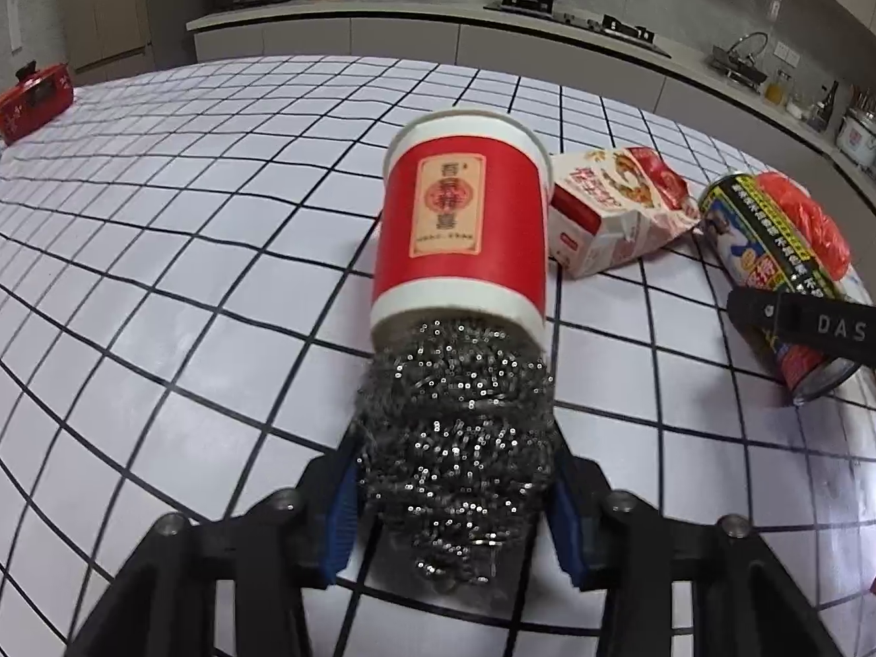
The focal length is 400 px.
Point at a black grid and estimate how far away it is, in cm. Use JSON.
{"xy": [248, 170], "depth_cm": 21.8}
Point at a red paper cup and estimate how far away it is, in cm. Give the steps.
Position in the image: (468, 175)
Edges: (382, 226), (546, 235)
Apparent size = √((546 - 382)² + (235 - 226)²) = 164 px
True size ≈ 5.1 cm
Distance = focal length × true size / apparent size = 400 × 5.1 / 164 = 12.4 cm
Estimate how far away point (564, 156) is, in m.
0.188
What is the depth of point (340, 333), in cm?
14.9
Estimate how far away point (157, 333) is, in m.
0.138
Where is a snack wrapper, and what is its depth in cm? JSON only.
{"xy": [626, 197], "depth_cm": 18.9}
